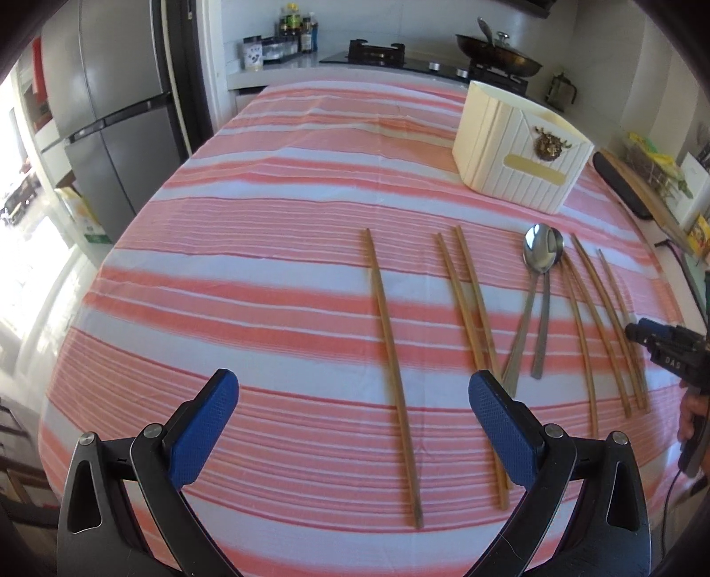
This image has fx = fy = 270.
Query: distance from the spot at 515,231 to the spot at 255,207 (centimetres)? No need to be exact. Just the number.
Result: 28
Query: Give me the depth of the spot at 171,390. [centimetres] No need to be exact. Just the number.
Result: 15
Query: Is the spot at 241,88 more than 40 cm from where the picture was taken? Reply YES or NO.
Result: YES
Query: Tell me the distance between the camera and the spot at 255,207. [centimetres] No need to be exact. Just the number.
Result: 26
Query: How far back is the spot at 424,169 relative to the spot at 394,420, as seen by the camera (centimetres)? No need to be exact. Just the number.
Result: 16
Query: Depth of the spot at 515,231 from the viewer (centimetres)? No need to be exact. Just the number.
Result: 27
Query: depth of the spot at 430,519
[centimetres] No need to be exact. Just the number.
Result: 12
